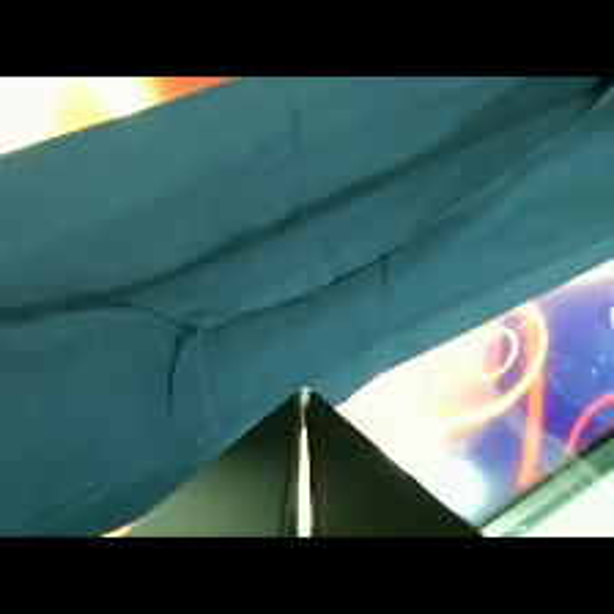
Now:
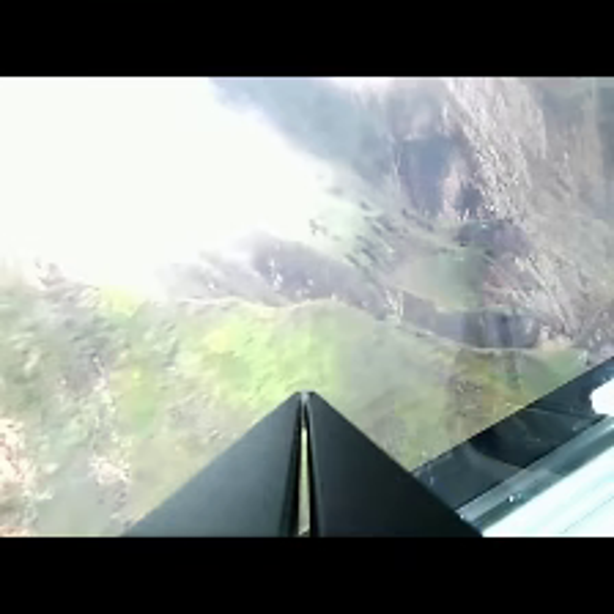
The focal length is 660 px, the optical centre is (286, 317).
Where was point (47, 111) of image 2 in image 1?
out of view
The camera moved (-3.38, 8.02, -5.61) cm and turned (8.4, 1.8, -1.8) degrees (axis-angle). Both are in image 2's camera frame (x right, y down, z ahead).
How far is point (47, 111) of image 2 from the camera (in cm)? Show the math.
Same point in image 1: out of view, so can't triangulate
Depth ≈ 32.3 cm
